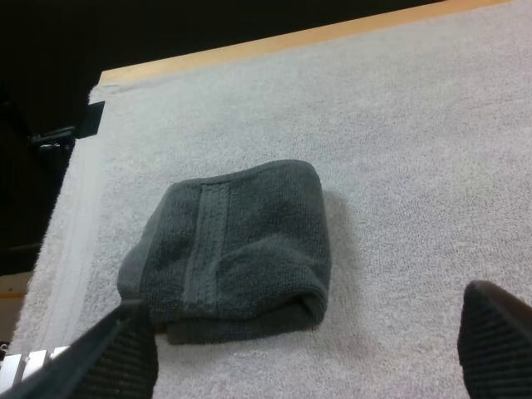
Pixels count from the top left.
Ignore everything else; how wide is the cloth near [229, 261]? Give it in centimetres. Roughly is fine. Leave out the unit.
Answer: 16
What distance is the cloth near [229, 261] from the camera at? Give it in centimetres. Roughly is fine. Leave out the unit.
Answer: 36
